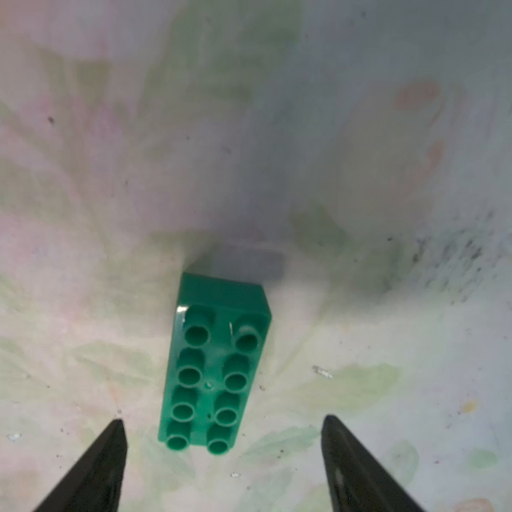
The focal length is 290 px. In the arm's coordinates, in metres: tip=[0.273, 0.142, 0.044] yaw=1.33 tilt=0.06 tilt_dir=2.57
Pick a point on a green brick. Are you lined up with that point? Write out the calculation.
Green brick: pixel (218, 367)
Spot straight below the gripper: (218, 410)
Offset right in the image ≈ 0.000 m
Offset up in the image ≈ 0.016 m
Image right, in the arm's axes = (cos(yaw), sin(yaw)) = (cos(1.33), sin(1.33)) = (0.238, 0.971)
Image up, in the arm's axes = (-sin(yaw), cos(yaw)) = (-0.971, 0.238)
Move = offset right × image right + offset up × image up = 0.000 × (0.238, 0.971) + 0.016 × (-0.971, 0.238) = (-0.016, 0.004) m
Target = tip + move = (0.273, 0.142) + (-0.016, 0.004) = (0.257, 0.146) m
Distance to move = √((-0.016)² + 0.004²) = 0.016 m
Lined up (within 0.02 m)? 0.016 < 0.02, so yes
